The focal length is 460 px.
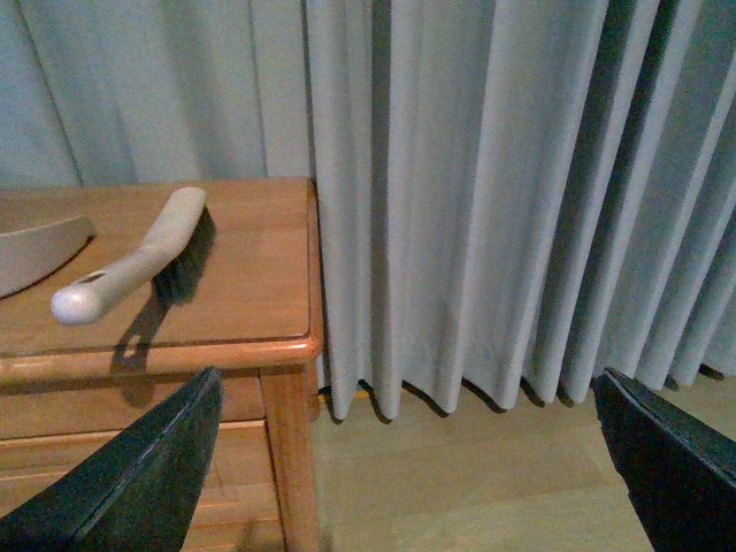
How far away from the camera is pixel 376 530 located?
74.8cm

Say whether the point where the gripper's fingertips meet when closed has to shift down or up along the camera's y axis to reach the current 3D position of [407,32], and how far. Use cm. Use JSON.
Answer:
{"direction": "up", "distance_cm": 34.0}

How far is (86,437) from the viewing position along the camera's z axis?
0.392 metres

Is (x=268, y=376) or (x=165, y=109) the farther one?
(x=165, y=109)

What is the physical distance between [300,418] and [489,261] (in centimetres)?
50.9

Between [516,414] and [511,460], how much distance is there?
13.0 cm

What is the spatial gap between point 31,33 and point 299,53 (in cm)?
33.8

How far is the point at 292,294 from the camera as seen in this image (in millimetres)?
414

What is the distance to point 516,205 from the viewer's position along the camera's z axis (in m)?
0.765

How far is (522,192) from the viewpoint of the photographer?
748 mm

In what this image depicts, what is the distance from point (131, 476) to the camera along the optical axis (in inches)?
2.73

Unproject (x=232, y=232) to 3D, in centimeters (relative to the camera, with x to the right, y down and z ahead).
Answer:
(-15.5, -5.6, 52.5)

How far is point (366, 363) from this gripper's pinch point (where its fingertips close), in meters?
0.839

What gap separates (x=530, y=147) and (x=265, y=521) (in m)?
0.634

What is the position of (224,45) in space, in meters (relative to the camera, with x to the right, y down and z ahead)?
(-0.196, -0.322, 0.620)

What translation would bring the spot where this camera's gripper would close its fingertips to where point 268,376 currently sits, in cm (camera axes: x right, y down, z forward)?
(-9.4, 5.9, 29.3)

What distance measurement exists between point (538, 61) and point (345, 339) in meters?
0.536

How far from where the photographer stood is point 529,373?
1000 millimetres

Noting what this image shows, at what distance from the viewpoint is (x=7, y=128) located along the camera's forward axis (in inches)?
24.58

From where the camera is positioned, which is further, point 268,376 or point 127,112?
point 127,112

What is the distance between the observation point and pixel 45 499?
64 mm

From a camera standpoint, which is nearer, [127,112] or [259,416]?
[259,416]

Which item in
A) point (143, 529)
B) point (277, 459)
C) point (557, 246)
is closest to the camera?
point (143, 529)

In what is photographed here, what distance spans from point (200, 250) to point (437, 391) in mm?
637

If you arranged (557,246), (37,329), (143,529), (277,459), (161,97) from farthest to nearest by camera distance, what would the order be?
(557,246)
(161,97)
(277,459)
(37,329)
(143,529)

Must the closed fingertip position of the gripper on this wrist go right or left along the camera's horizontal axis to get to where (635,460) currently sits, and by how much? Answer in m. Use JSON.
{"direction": "right", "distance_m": 0.043}

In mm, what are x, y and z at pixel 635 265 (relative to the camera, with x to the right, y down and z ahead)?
(505, -31, 859)
